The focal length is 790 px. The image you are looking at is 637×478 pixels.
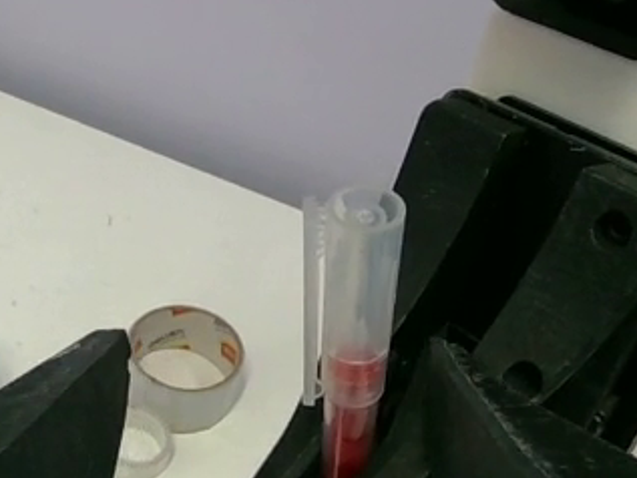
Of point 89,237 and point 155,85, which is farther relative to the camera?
point 155,85

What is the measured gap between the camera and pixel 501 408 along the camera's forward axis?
10.5 centimetres

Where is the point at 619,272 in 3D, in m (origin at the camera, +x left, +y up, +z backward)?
(-0.055, -0.006, -0.146)

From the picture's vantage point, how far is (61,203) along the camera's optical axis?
0.707 metres

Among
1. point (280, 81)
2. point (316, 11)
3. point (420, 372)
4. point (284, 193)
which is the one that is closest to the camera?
point (420, 372)

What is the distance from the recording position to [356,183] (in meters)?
0.811

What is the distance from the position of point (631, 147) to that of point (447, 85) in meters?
0.574

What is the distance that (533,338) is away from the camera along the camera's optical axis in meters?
0.151

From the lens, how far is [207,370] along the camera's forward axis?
0.602 m

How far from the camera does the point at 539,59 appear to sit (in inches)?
6.90

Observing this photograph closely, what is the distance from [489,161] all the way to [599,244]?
0.028 metres

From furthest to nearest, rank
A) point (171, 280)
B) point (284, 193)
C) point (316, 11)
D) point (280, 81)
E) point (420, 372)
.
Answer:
point (284, 193) → point (280, 81) → point (316, 11) → point (171, 280) → point (420, 372)

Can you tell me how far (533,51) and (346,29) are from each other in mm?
570

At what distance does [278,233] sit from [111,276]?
171 millimetres

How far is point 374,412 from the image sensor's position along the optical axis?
14.3cm

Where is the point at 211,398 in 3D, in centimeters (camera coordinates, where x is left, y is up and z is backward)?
(7.4, -11.1, -54.3)

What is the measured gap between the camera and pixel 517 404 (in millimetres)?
107

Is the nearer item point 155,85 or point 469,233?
point 469,233

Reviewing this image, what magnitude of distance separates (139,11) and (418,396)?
69.4 cm

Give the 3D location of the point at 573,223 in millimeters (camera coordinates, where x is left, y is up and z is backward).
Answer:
(-48, 3, -151)

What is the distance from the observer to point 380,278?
0.120m

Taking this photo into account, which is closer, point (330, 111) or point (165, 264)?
point (165, 264)

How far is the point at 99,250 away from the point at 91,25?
257mm
